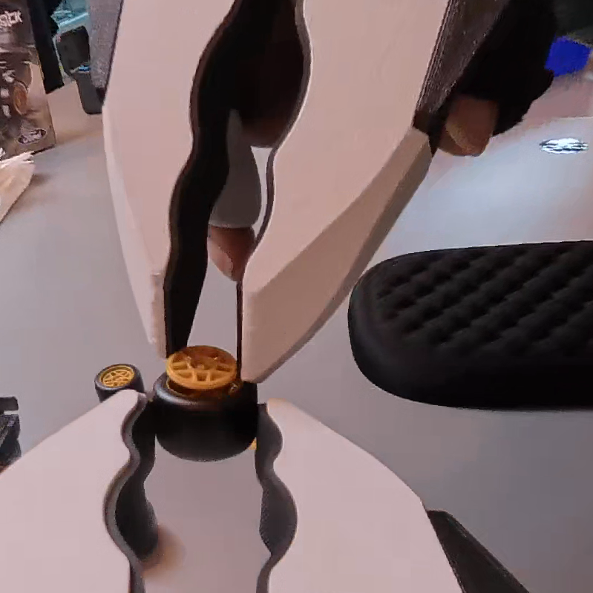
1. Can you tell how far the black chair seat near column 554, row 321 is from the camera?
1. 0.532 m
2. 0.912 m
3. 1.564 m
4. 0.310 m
4.
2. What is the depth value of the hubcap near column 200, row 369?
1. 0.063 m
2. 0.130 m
2.
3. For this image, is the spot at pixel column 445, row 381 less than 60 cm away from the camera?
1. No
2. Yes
2.
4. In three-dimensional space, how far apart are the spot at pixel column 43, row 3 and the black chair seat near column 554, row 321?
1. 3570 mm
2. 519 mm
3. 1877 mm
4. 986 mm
1.
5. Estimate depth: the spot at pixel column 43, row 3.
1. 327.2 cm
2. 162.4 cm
1.
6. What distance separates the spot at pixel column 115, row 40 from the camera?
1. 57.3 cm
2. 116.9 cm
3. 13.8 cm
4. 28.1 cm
3.
